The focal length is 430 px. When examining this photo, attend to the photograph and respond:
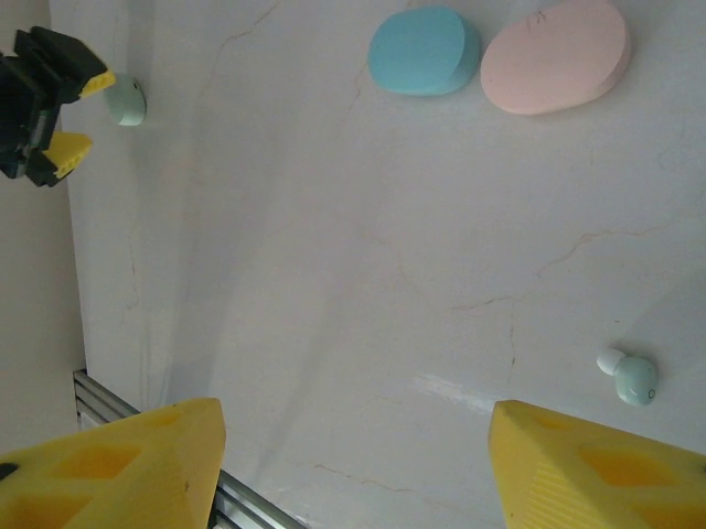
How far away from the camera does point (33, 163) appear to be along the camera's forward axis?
0.382 meters

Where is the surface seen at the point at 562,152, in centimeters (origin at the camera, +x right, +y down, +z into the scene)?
(10.2, -5.3, 20.6)

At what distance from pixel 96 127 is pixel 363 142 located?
0.432 m

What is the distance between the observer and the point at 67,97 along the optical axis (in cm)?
35.3

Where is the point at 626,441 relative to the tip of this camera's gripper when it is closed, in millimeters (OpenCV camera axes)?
(44, -5, -23)

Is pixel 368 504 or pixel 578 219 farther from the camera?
pixel 368 504

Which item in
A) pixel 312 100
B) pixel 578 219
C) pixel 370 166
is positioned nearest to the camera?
pixel 578 219

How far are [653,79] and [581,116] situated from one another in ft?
0.095

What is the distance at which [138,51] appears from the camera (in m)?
0.453

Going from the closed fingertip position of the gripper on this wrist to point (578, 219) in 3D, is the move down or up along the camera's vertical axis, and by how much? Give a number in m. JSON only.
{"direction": "up", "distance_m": 0.055}

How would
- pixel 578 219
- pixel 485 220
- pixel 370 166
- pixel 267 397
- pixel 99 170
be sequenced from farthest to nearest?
pixel 99 170, pixel 267 397, pixel 370 166, pixel 485 220, pixel 578 219

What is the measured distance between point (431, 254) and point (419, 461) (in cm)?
13.8

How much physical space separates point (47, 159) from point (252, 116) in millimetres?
207

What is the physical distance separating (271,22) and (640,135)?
10.25 inches

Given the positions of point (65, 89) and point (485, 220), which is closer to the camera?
point (485, 220)

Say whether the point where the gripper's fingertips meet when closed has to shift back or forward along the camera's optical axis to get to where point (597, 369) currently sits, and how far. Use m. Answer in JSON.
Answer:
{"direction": "forward", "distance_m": 0.114}

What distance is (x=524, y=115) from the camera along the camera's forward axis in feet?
0.705

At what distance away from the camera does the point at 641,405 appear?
18.8 cm

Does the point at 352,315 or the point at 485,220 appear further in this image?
the point at 352,315

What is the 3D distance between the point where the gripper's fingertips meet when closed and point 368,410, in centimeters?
22.4

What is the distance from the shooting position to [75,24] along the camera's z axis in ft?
1.794

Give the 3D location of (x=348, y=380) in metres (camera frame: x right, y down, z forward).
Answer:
(-0.001, 0.086, 0.316)

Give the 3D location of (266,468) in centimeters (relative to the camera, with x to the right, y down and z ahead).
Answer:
(-7.7, 19.1, 39.7)

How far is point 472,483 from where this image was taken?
0.259 meters

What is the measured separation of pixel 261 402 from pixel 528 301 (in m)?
0.260

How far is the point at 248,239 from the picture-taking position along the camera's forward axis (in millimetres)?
371

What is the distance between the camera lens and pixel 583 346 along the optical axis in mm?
210
